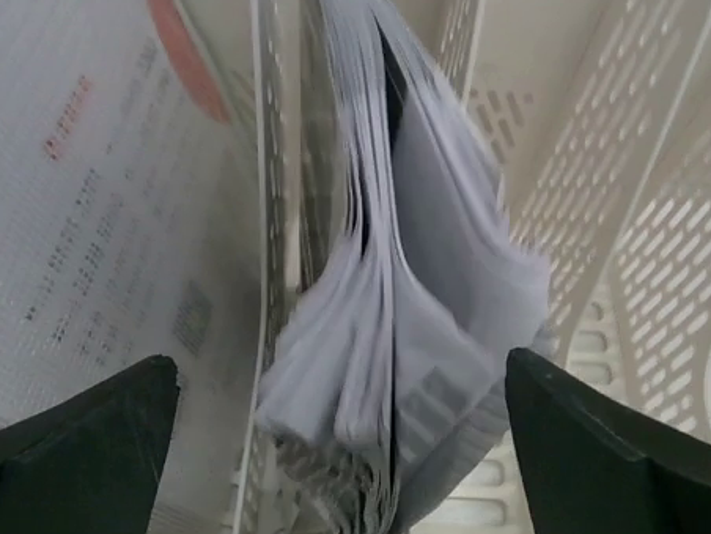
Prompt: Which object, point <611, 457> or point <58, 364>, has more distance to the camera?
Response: Point <58, 364> is further.

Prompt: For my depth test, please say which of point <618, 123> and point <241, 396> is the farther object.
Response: Point <241, 396> is the farther one.

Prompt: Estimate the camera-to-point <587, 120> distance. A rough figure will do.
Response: Approximately 0.33 meters.

